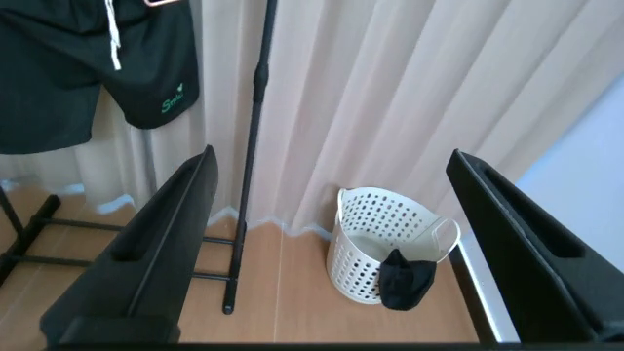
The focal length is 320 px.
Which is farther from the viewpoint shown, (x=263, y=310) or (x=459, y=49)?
(x=263, y=310)

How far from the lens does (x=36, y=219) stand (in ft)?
3.83

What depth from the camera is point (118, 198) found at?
4.321 feet

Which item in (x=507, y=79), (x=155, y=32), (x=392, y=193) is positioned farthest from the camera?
(x=392, y=193)

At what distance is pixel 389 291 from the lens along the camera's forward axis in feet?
3.47

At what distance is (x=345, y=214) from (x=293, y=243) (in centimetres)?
27.6

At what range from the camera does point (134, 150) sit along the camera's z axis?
110.4cm

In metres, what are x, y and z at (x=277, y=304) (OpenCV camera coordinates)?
(-0.119, 0.477, 1.183)

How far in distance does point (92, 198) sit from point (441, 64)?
1.36m

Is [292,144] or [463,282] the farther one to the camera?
[463,282]

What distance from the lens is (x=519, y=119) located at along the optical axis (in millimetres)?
1013

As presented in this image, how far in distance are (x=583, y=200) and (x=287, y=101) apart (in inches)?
39.48

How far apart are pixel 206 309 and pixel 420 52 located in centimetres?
108.5

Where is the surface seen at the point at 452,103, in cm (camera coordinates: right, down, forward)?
(45.1, -23.3, 97.5)

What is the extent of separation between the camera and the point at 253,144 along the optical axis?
2.730 ft

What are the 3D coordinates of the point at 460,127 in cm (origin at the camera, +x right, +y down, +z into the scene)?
(50.8, -17.1, 104.3)

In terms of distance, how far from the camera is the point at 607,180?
0.92 meters

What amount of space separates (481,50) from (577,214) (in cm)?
63.8

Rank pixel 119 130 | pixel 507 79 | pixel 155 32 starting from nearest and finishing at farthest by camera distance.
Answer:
pixel 155 32 → pixel 507 79 → pixel 119 130

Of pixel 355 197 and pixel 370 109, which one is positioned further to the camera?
pixel 355 197

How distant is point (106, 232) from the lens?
1229 millimetres

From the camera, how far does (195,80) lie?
919 mm

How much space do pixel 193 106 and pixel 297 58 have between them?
1.267ft
